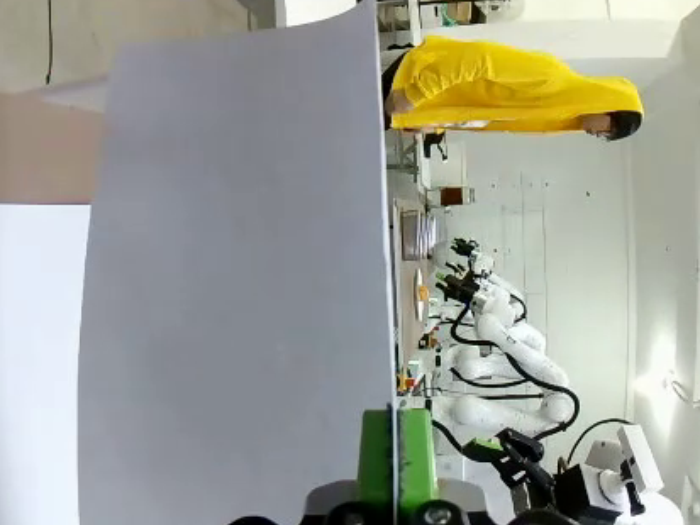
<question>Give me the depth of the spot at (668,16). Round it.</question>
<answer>402 centimeters.</answer>
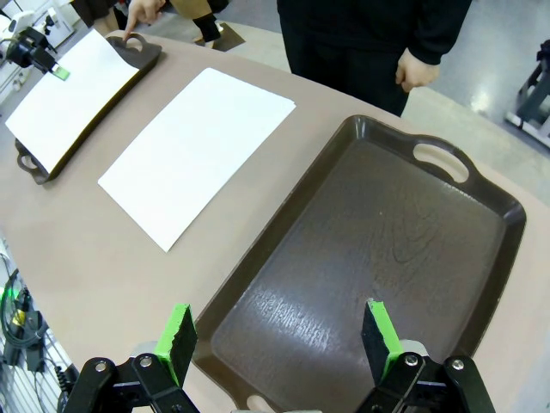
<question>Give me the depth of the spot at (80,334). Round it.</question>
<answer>38 centimeters.</answer>
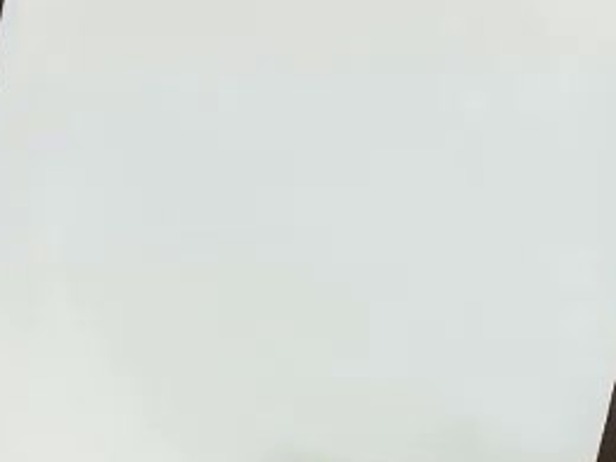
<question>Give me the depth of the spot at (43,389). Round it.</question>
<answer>26 centimeters.</answer>
